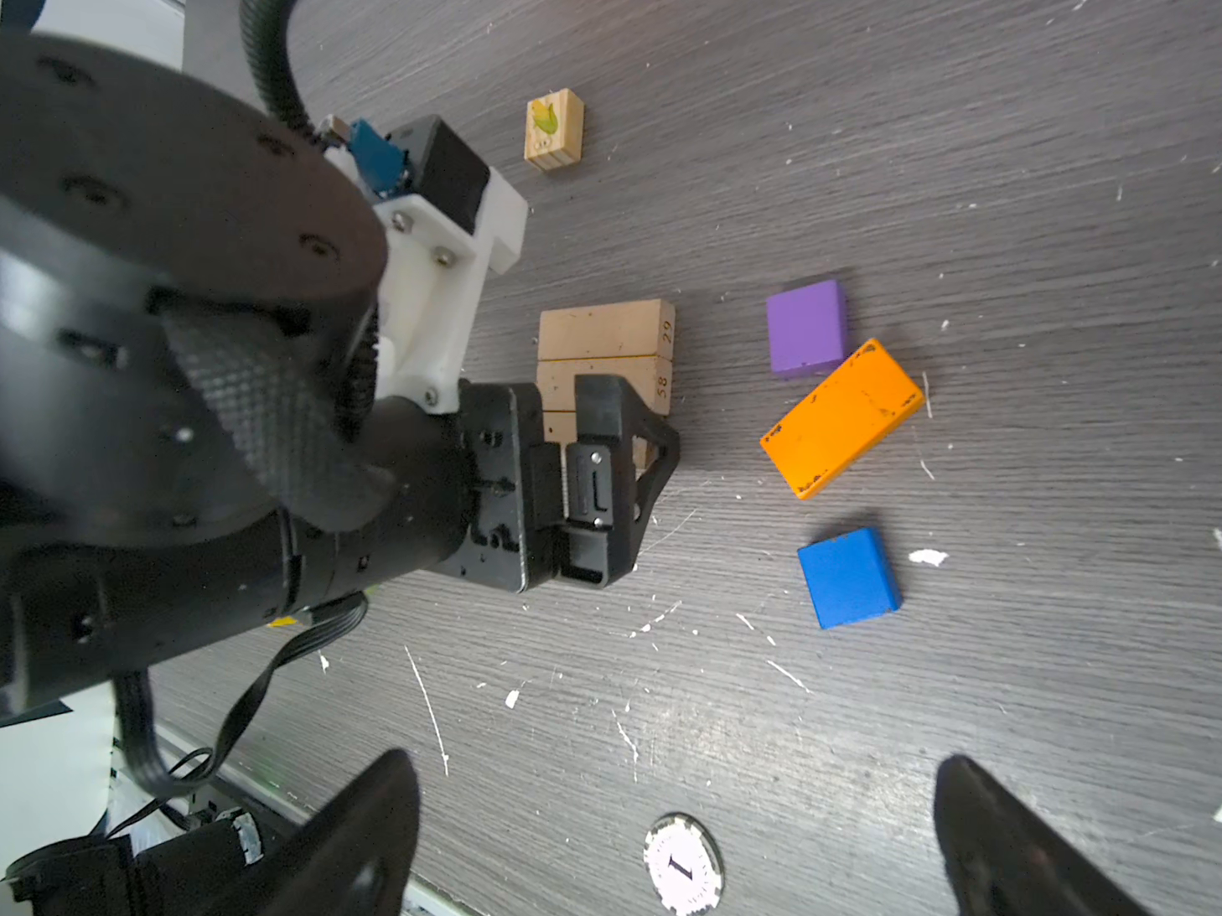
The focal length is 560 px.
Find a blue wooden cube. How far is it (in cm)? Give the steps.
Position in the image: (850, 576)
Edges: (808, 591), (891, 566)
Apparent size = √((891 - 808)² + (591 - 566)²) = 87 px
True size ≈ 3.1 cm
Distance from the camera = focal length · true size / apparent size = 560 · 3.1 / 87 = 20.0 cm
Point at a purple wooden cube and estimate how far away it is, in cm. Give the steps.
Position in the image: (808, 327)
Edges: (803, 287), (811, 368)
Apparent size = √((811 - 803)² + (368 - 287)²) = 81 px
True size ≈ 3.1 cm
Distance from the camera = focal length · true size / apparent size = 560 · 3.1 / 81 = 21.4 cm
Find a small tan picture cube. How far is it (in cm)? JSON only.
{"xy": [552, 130], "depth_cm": 30.0}
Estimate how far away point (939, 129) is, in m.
0.216
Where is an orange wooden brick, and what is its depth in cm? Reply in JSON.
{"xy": [844, 419], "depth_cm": 21.4}
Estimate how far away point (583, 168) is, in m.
0.307
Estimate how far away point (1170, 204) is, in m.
0.180
